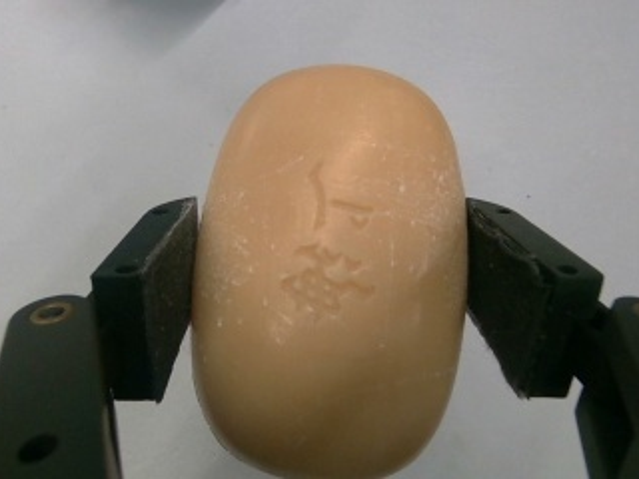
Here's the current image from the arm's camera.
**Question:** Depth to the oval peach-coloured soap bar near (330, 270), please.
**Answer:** 3.1in

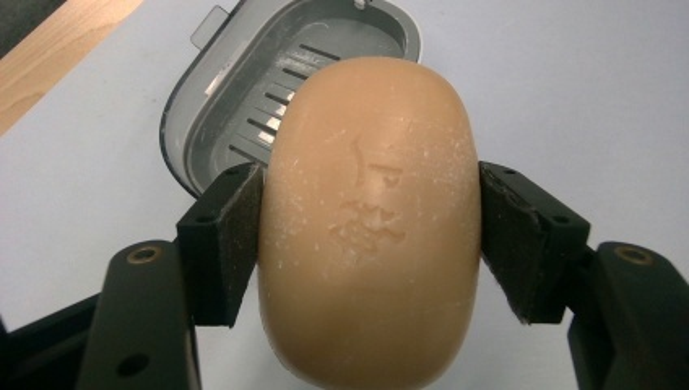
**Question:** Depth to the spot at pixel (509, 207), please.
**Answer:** 3.3in

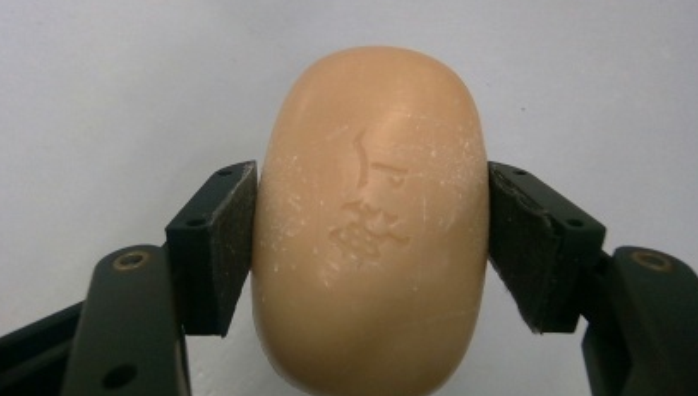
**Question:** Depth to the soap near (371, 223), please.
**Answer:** 3.1in

